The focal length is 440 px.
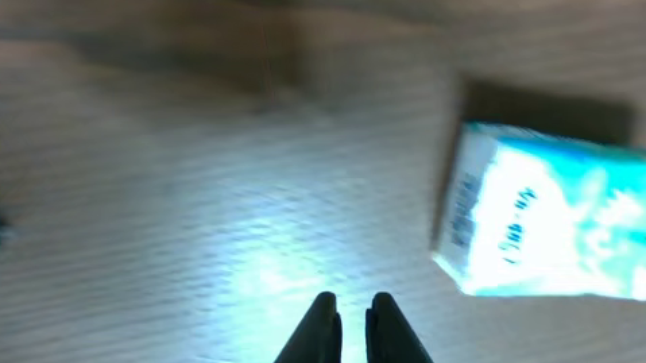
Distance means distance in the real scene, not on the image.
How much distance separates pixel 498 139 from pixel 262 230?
8.1 cm

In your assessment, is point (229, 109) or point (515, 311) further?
point (515, 311)

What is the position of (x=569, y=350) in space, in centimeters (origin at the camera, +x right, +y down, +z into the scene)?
(10.8, 7.4, 18.7)

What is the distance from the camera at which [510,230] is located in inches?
5.21

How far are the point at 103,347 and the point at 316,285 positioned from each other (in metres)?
0.07

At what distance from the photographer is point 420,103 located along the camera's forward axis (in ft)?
0.47

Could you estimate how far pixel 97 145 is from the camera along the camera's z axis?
134mm

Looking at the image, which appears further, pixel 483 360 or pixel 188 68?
pixel 483 360

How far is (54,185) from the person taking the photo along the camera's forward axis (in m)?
0.14

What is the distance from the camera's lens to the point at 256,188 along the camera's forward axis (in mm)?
145

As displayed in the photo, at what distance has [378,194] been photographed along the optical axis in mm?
151

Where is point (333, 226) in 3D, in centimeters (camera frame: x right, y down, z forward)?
(0.4, 1.5, 15.3)

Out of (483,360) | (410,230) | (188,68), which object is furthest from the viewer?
(483,360)

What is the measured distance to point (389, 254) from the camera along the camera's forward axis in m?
0.16

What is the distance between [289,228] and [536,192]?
0.08m

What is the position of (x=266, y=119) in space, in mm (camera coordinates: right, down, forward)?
(-18, -20, 138)

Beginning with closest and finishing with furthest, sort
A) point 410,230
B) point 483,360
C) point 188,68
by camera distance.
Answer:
point 188,68
point 410,230
point 483,360

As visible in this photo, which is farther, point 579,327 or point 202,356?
point 579,327

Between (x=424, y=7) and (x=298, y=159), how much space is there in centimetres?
6.3

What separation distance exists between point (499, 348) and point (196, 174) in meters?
0.14

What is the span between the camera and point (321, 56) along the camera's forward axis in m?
0.13

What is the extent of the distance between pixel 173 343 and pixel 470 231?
0.11 meters

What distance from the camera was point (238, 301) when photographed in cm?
15.6
